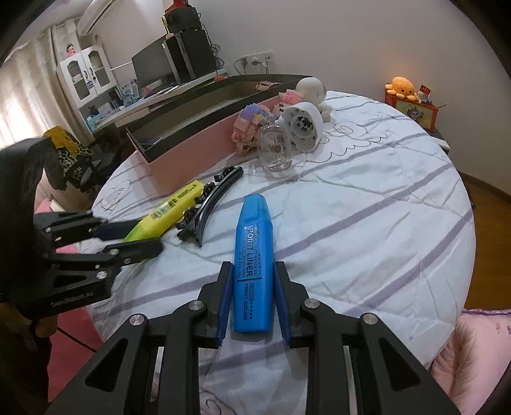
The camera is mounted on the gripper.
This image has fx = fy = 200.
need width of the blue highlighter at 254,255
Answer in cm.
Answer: ~2.4 cm
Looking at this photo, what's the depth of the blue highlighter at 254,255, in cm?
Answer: ~11.5 cm
